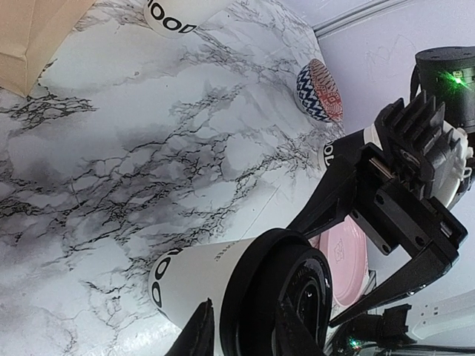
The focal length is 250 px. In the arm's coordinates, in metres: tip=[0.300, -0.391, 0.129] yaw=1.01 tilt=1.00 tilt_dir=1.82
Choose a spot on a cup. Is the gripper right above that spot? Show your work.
Cup: at (172, 18)
Where the gripper would land: (237, 311)
Offset right in the picture ≈ -0.002 m
Offset up in the picture ≈ 0.235 m
Picture right, in the arm's axes = (cos(yaw), sin(yaw)) = (cos(1.01), sin(1.01)) = (0.532, 0.847)
Picture up, in the arm's axes = (-sin(yaw), cos(yaw)) = (-0.847, 0.532)
Move = offset right * picture right + offset up * picture up = -0.002 * (0.532, 0.847) + 0.235 * (-0.847, 0.532) = (-0.200, 0.123) m
Goal = tip + move = (0.300, -0.391) + (-0.200, 0.123) = (0.100, -0.268) m
Distance to move = sqrt((-0.200)^2 + 0.123^2) = 0.235 m
Lined up (within 0.02 m)? 0.235 >= 0.02, so no
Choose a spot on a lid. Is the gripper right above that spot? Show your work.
Lid: at (344, 242)
Where the gripper would land: (237, 311)
Offset right in the picture ≈ 0.397 m
Offset up in the picture ≈ 0.015 m
Picture right, in the arm's axes = (cos(yaw), sin(yaw)) = (cos(1.01), sin(1.01)) = (0.532, 0.847)
Picture up, in the arm's axes = (-sin(yaw), cos(yaw)) = (-0.847, 0.532)
Move = offset right * picture right + offset up * picture up = 0.397 * (0.532, 0.847) + 0.015 * (-0.847, 0.532) = (0.198, 0.344) m
Goal = tip + move = (0.300, -0.391) + (0.198, 0.344) = (0.498, -0.047) m
Distance to move = sqrt(0.198^2 + 0.344^2) = 0.397 m
Lined up (within 0.02 m)? 0.397 >= 0.02, so no
